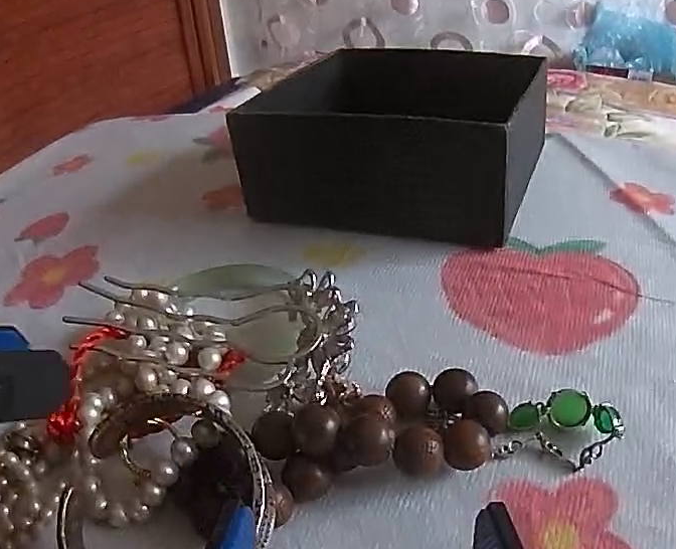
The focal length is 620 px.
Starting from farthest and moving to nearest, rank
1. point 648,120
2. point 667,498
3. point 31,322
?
point 648,120
point 31,322
point 667,498

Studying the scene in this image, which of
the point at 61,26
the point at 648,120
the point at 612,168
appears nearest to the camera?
the point at 612,168

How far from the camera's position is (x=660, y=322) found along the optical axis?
209 mm

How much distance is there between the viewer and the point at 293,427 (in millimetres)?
164

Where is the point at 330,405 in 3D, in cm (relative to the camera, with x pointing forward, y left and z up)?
(17.2, 0.2, -3.7)

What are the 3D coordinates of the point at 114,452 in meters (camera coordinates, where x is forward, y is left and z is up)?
(0.169, 0.067, -0.051)

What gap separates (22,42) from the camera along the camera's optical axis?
0.927 metres

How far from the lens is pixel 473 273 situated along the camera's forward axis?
24.6 cm

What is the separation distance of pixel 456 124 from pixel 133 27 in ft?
3.801

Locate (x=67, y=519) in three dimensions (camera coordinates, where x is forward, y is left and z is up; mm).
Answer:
(153, 77, -66)

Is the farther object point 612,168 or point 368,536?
point 612,168

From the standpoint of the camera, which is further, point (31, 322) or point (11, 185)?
point (11, 185)

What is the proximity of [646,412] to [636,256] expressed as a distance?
0.095 meters

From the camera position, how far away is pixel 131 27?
1.177 metres

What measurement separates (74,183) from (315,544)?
0.334 meters

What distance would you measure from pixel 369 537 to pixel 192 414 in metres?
0.061

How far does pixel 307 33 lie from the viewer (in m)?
2.250

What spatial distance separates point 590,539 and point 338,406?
79 mm

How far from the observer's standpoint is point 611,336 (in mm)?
205

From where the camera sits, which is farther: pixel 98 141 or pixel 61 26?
pixel 61 26

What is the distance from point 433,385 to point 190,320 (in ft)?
0.304

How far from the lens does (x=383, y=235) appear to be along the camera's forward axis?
0.917 feet

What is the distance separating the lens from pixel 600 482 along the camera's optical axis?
0.506 feet
